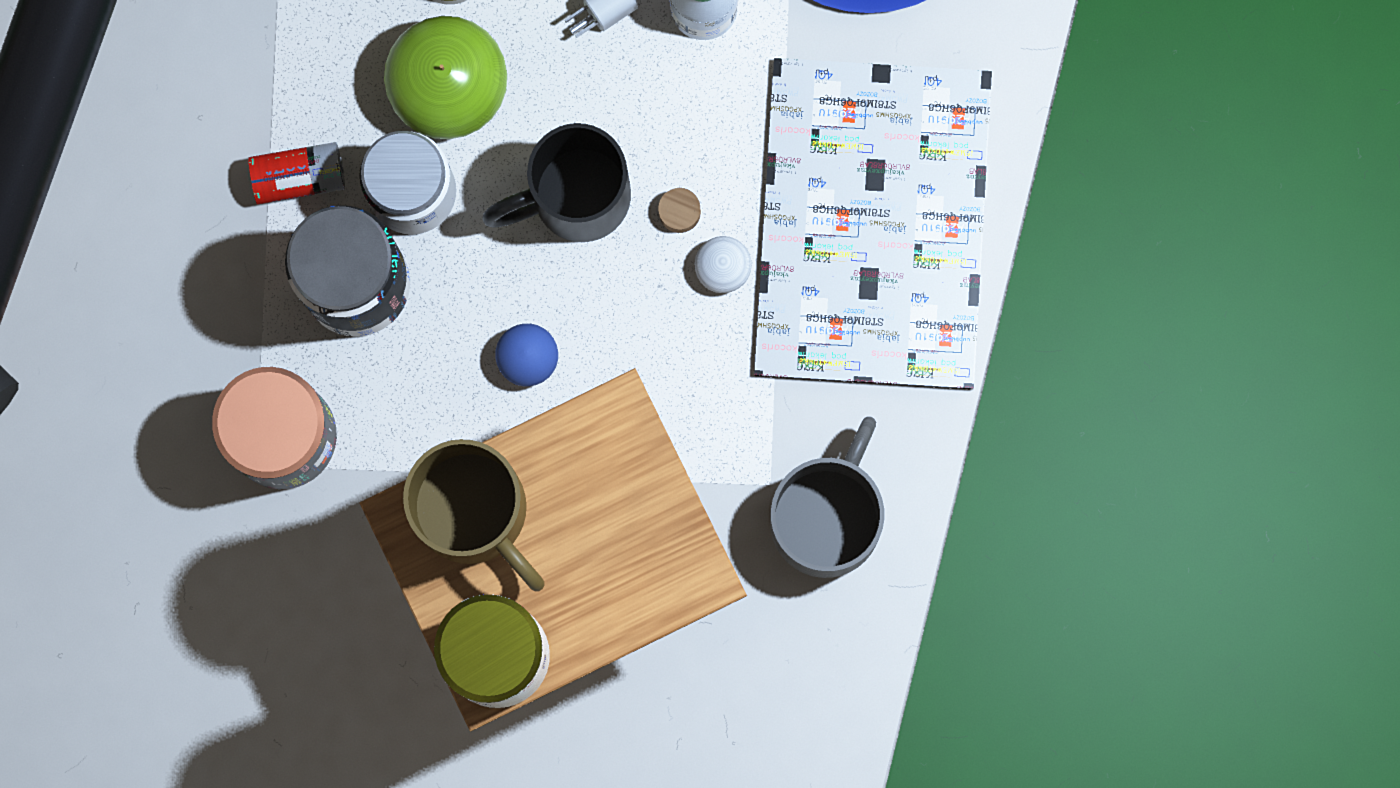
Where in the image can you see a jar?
[408, 182]

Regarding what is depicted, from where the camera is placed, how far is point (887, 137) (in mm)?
3368

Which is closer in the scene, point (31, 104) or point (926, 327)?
point (31, 104)

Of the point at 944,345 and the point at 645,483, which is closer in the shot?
the point at 645,483

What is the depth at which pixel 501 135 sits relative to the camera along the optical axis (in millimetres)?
3382

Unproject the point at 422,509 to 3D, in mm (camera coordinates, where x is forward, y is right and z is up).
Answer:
(3133, -176, -73)

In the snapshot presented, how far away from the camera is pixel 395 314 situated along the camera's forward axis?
3.347 meters

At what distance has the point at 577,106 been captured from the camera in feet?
11.099

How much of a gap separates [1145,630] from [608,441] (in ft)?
3.591

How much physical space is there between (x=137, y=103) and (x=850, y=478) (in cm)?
55.2

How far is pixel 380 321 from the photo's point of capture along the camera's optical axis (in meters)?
3.323

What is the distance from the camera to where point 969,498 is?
4143 mm

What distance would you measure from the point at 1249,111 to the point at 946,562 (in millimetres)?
460

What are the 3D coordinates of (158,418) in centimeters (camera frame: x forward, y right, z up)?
(336.7, -36.9, -1.7)

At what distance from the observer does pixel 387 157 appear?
327.9 centimetres

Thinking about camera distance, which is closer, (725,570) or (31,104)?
(31,104)

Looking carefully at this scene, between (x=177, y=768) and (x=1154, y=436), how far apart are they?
1.109 metres

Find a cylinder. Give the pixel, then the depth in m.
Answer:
[679,210], 3.355 m

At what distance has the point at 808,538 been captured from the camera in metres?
3.351
